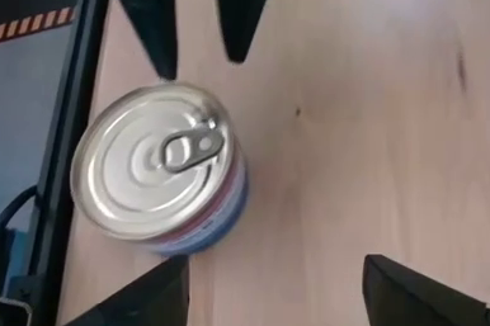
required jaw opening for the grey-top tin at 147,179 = 8.1 centimeters.
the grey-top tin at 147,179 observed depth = 19.3 centimeters.
